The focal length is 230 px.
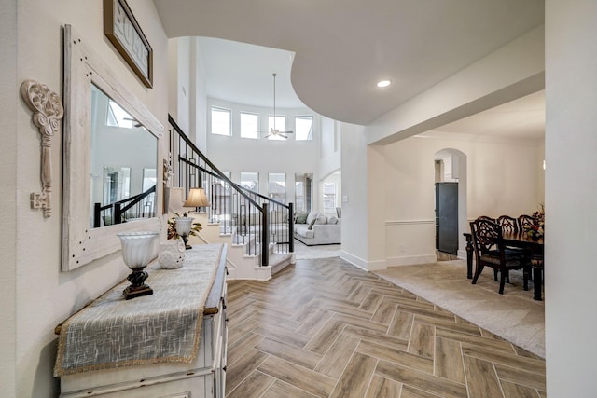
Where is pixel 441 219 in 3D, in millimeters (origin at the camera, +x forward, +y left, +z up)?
(5871, -3595, -515)

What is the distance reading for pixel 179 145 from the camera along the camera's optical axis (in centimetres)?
348

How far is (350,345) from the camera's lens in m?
2.07

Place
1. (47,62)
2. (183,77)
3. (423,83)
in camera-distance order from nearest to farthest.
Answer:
(47,62)
(423,83)
(183,77)

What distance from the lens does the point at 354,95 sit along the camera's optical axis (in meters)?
3.13

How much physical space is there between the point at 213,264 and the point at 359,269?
3.31 metres

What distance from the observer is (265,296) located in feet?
10.1

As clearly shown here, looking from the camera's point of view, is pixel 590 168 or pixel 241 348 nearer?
pixel 590 168

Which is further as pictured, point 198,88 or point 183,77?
point 198,88

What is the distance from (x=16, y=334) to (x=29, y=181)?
0.44m

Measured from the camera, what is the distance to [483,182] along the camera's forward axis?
5246 mm

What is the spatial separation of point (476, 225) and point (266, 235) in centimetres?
326

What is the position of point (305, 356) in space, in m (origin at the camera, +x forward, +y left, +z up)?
(1.92, -0.06, -1.29)

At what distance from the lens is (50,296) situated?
2.58 feet

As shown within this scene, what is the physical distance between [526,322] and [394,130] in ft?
9.01

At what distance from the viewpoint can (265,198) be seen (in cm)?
407

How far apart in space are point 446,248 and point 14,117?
687cm

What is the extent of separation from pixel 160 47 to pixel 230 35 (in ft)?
1.91

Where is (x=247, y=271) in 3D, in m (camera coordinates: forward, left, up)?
(3.78, 0.82, -1.18)

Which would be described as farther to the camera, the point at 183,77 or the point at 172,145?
the point at 183,77

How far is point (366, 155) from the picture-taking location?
431 centimetres

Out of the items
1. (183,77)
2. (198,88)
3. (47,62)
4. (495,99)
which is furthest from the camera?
(198,88)

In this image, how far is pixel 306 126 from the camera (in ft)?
32.4
